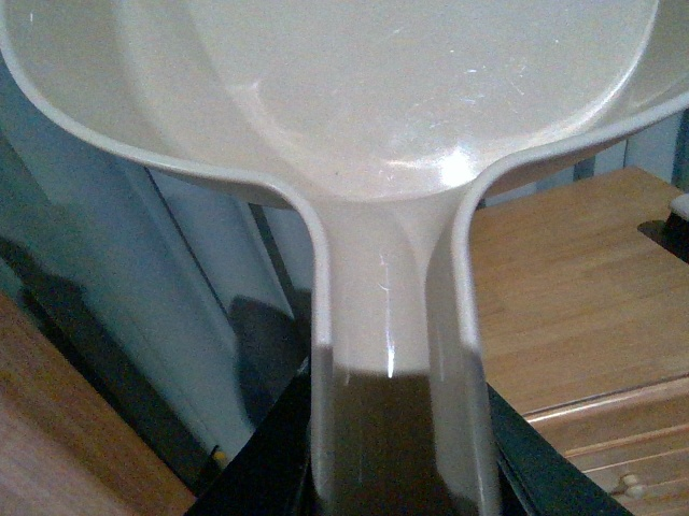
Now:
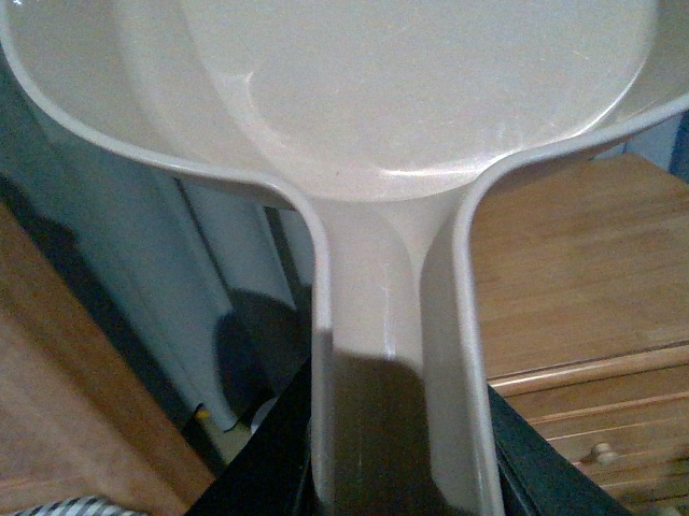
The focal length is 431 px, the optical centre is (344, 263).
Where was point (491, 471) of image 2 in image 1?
on the gripper
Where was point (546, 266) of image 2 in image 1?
[553, 293]
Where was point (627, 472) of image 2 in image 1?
[659, 503]
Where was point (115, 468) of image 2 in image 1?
out of view
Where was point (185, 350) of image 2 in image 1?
[197, 395]
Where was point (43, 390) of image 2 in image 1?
[48, 472]
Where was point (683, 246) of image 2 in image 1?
out of view
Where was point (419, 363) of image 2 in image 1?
moved
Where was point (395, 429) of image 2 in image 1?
moved
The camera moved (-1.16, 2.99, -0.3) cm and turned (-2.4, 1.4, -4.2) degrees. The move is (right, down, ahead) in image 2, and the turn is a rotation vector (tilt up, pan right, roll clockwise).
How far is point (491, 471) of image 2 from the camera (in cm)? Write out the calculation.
Match in image 1: it moves with the camera, so can't triangulate
Depth by eye ≈ 6.4 cm
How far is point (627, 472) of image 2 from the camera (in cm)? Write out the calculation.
Match in image 1: (659, 503)
Lens distortion: small
Without the rotation = (659, 503) rotated by (2.4, -1.4, 4.2) degrees = (619, 497)
Parallax in y = 497 − 472 = 25 px
Pixels from centre = 497 − 263 = 234 px
Depth = (focal length × move down − pixels from centre × move ahead) / parallax = (431 × 2.99 − 234 × (-0.3)) / 25 = (1288.69 − (-70.2)) / 25 = 1358.89 / 25 = 54.4 cm
